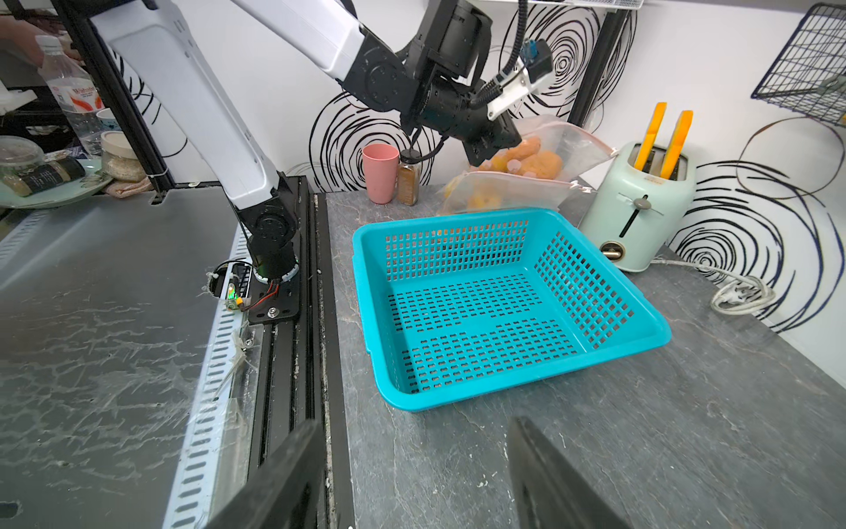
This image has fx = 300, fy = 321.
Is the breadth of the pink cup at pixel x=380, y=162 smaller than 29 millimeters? no
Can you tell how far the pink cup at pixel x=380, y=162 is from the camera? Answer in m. 0.605 meters
